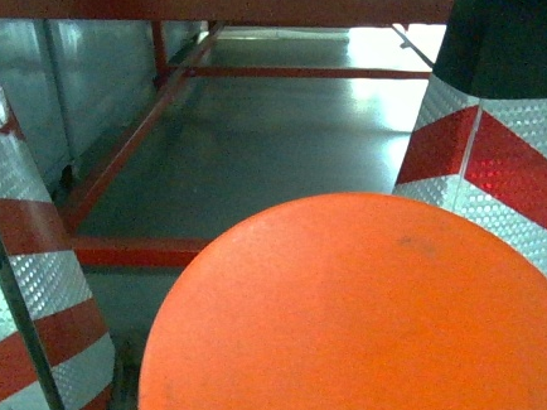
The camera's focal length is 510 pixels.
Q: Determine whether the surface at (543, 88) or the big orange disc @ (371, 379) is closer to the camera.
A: big orange disc @ (371, 379)
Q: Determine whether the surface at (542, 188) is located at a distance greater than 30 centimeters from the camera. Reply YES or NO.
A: YES
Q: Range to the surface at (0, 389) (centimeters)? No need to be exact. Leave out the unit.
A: 52
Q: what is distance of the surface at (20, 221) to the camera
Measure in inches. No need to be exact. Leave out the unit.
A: 20
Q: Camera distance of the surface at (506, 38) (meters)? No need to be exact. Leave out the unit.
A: 0.45
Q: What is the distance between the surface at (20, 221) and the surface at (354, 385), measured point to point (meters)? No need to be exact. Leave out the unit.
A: 0.52
